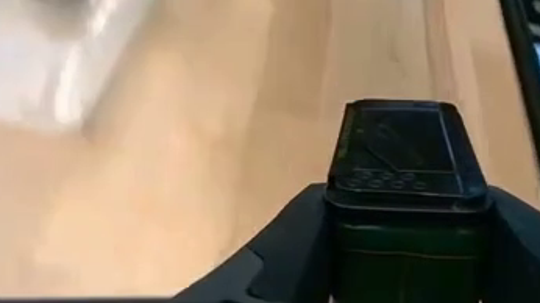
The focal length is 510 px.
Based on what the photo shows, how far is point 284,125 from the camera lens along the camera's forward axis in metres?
0.365

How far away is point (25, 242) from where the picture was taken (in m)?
0.290

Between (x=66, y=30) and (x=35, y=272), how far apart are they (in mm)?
176

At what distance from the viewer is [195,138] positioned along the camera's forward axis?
13.64 inches

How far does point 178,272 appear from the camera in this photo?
0.295 m

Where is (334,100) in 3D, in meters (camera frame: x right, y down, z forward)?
(0.051, -0.039, 0.389)

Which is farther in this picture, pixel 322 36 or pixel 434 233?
pixel 322 36

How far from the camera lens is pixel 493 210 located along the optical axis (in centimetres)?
8.7

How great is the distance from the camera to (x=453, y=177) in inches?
3.73

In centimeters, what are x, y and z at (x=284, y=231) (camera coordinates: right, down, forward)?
(0.3, 1.3, 8.2)

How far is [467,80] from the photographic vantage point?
435mm

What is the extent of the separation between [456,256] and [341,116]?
0.297 meters

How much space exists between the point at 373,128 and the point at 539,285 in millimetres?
55

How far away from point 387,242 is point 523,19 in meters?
0.517

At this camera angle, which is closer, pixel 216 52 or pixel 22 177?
pixel 22 177

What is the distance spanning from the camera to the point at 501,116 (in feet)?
1.376

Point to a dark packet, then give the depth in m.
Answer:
(405, 175), 0.097 m

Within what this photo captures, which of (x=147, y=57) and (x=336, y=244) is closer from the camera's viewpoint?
(x=336, y=244)
